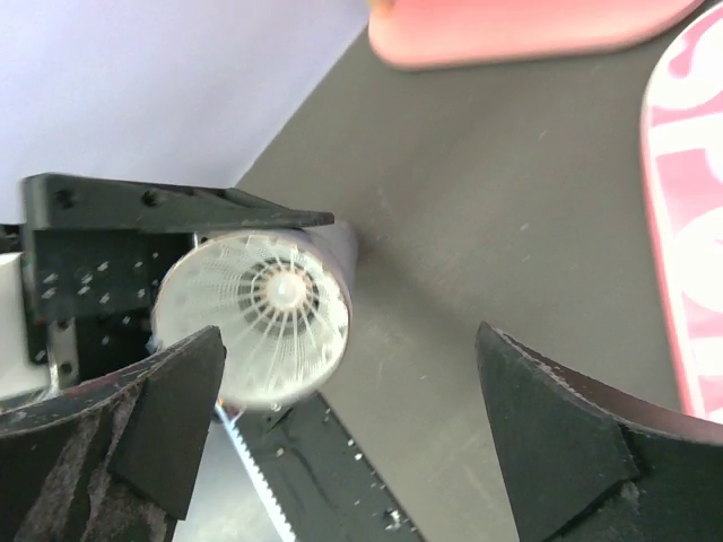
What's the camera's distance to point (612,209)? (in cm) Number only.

41.4

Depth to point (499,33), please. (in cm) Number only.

50.3

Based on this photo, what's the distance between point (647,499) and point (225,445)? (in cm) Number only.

56.1

